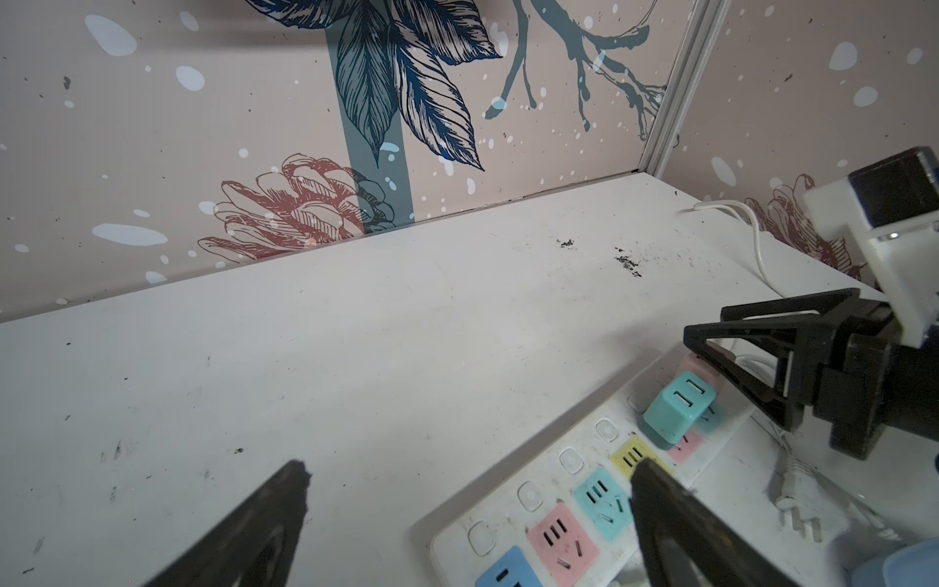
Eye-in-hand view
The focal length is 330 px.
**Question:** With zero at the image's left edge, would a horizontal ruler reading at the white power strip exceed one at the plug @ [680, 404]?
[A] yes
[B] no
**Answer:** B

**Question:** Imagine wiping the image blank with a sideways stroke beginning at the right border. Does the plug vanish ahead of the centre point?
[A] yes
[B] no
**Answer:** A

